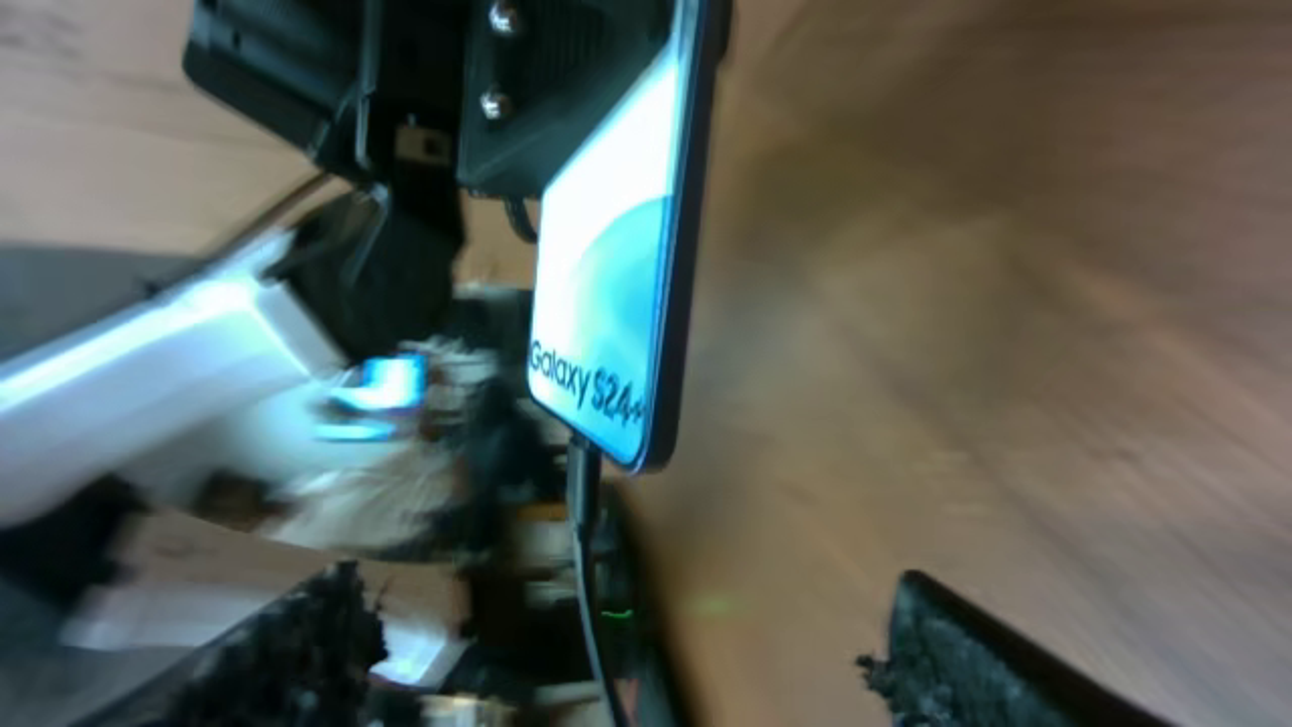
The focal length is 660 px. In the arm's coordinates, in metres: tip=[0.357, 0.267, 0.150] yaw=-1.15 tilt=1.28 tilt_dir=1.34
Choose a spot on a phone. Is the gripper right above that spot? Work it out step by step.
Phone: pixel (626, 190)
Going straight down, the gripper lands: right of the picture
Offset right in the picture ≈ -0.024 m
Offset up in the picture ≈ 0.076 m
Picture right, in the arm's axes = (cos(yaw), sin(yaw)) = (cos(-1.15), sin(-1.15)) = (0.408, -0.913)
Picture up, in the arm's axes = (-sin(yaw), cos(yaw)) = (0.913, 0.408)
Move = offset right × picture right + offset up × picture up = -0.024 × (0.408, -0.913) + 0.076 × (0.913, 0.408) = (0.060, 0.053) m
Target = tip + move = (0.357, 0.267) + (0.060, 0.053) = (0.417, 0.320) m
Distance to move = √(0.060² + 0.053²) = 0.080 m
Lined up (within 0.02 m)? 0.080 ≥ 0.02, so no
